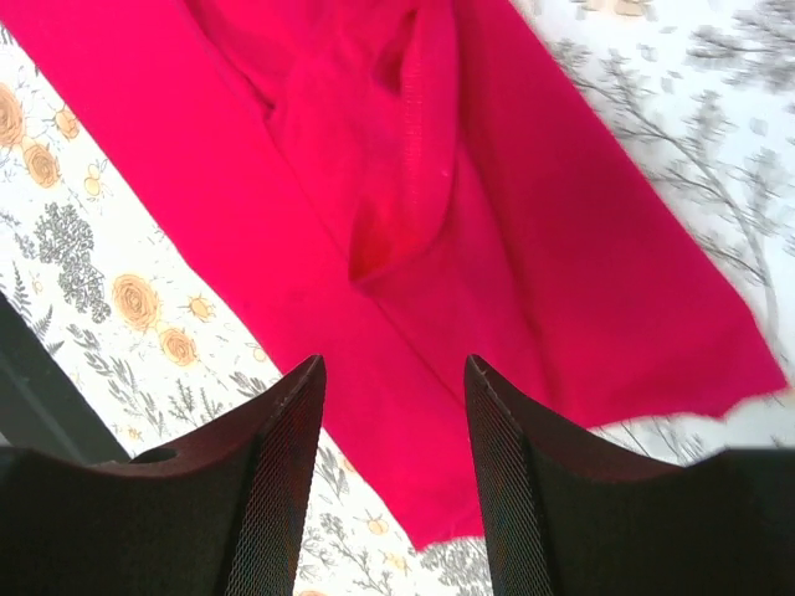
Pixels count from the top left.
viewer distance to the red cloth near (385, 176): 23cm
